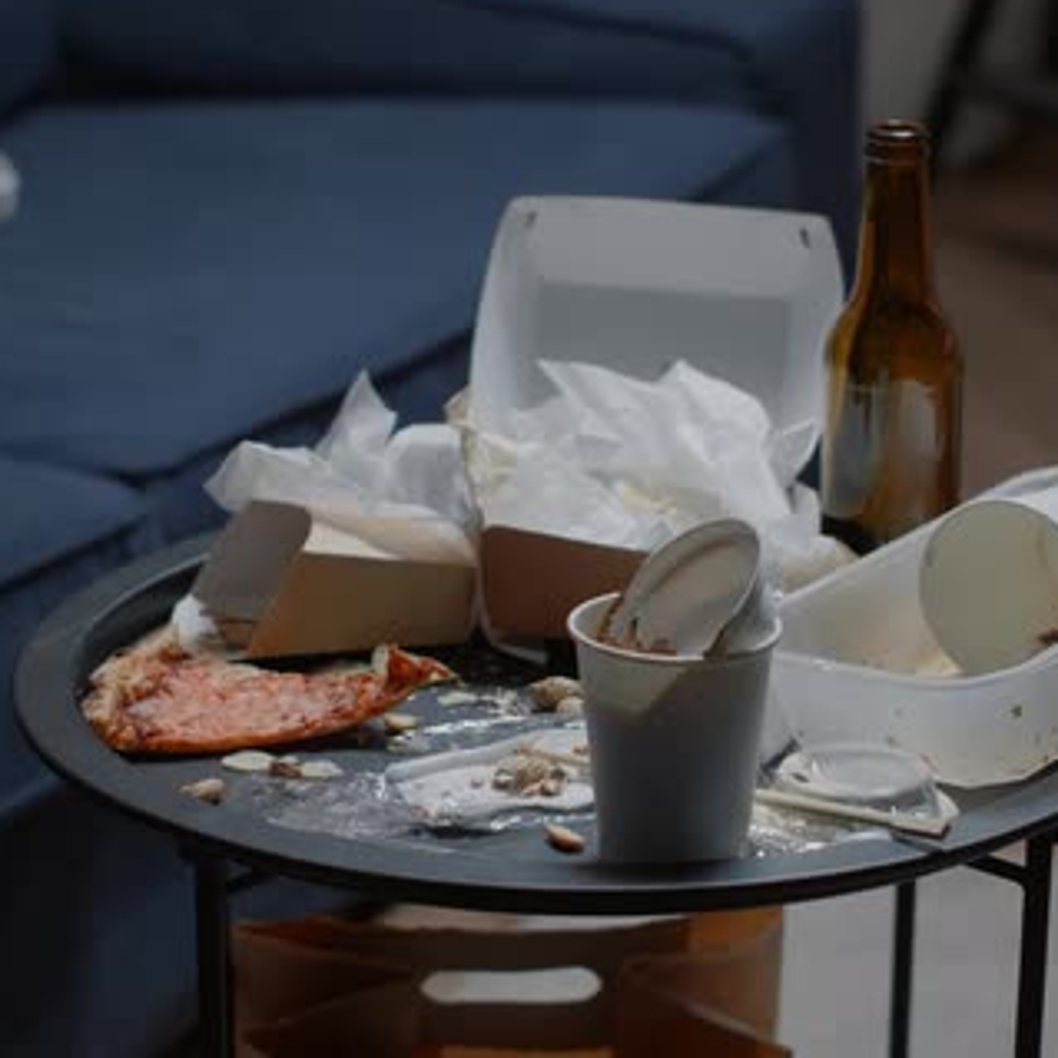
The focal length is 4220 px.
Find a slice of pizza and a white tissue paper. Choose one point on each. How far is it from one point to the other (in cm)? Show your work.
Slice of pizza: at (237, 698), depth: about 190.9 cm
White tissue paper: at (651, 465), depth: about 197.9 cm
Gap across the image: about 21.6 cm
Depth gap = 197.9 - 190.9 = 7.0 cm
Total distance = sqrt(gap across the image^2 + depth gap^2) = sqrt(21.6^2 + 7.0^2) = 22.7 cm
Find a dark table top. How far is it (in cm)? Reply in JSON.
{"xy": [495, 857], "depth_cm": 176.5}
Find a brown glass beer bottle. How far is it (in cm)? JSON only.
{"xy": [893, 363], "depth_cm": 201.3}
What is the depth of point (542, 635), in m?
1.969
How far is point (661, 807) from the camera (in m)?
1.743
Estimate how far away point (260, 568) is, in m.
1.965
